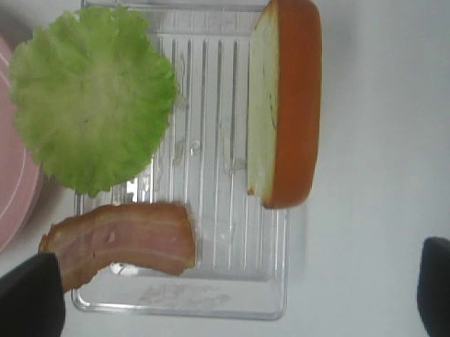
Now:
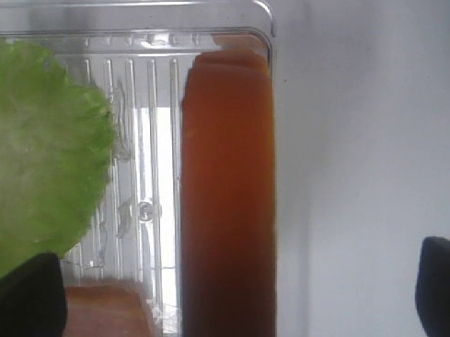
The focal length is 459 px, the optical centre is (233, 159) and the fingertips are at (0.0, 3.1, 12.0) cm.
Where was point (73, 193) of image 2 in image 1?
[143, 131]
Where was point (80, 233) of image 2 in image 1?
[145, 163]
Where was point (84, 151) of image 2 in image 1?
[154, 101]
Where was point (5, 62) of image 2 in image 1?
[124, 25]
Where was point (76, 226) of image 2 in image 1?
[143, 157]
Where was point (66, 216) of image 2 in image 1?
[138, 147]
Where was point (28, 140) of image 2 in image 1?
[122, 86]
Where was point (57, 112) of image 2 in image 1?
[141, 70]
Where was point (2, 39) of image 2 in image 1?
[126, 7]
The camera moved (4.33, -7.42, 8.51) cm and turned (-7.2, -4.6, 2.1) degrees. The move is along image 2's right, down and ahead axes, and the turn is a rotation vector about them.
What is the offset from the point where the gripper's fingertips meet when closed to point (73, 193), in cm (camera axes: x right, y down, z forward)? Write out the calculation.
Match in image 1: (143, 131)
Lens distortion: small
With the camera's turn undone = (143, 131) rotated by (7.2, 4.6, -2.1) degrees = (178, 76)
Disparity in y = 76 - 193 = -117 px
Pixels from centre = 76 - 159 = -83 px
Depth = (focal length * move down - pixels from centre * move ahead) / disparity = (459 * (-7.42) - (-83) * 8.51) / (-117) = (-3405.78 - (-706.33)) / (-117) = -2699.45 / (-117) = 23.1 cm
Right of the camera = (x - centre x) * depth / focal length = (73 - 233) * 23.1 / 459 = -8.1 cm
Down from the camera = (y - centre y) * depth / focal length = (193 - 159) * 23.1 / 459 = 1.7 cm
Offset = (right, down, depth) - fingertips = (-8.1, 1.7, 23.1) - (0.0, 3.1, 12.0) = (-8.1, -1.4, 11.1) cm
Is that point where the fingertips would close? no
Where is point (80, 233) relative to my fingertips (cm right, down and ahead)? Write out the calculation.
Match in image 1: (145, 163)
Lens distortion: small
With the camera's turn undone = (145, 163) rotated by (7.2, 4.6, -2.1) degrees = (181, 108)
Disparity in y = 108 - 233 = -125 px
Pixels from centre = 108 - 159 = -51 px
Depth = (focal length * move down - pixels from centre * move ahead) / disparity = (459 * (-7.42) - (-51) * 8.51) / (-125) = (-3405.78 - (-434.01)) / (-125) = -2971.77 / (-125) = 23.8 cm
Right of the camera = (x - centre x) * depth / focal length = (80 - 233) * 23.8 / 459 = -7.9 cm
Down from the camera = (y - centre y) * depth / focal length = (233 - 159) * 23.8 / 459 = 3.8 cm
Offset = (right, down, depth) - fingertips = (-7.9, 3.8, 23.8) - (0.0, 3.1, 12.0) = (-7.9, 0.7, 11.8) cm
Is that point where the fingertips would close? no
